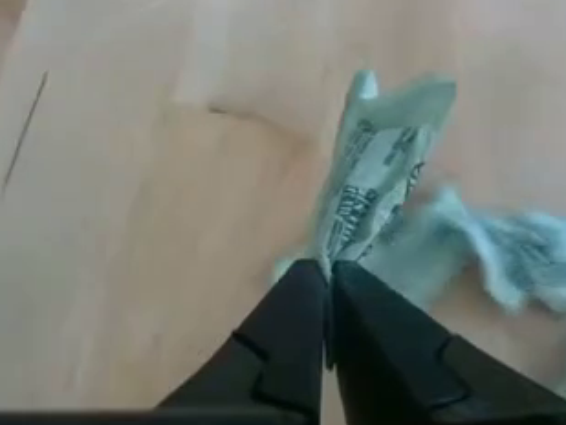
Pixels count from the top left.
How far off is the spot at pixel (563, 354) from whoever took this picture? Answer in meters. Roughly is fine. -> It's roughly 0.16 m from the lens.
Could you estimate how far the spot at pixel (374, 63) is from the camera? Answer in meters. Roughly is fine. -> About 0.18 m from the camera.
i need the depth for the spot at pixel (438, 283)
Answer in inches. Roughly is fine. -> Around 6 in.
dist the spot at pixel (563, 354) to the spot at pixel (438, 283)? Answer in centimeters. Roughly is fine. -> 4 cm or so.
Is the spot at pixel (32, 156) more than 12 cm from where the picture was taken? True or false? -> true
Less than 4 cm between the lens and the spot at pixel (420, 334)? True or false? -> false
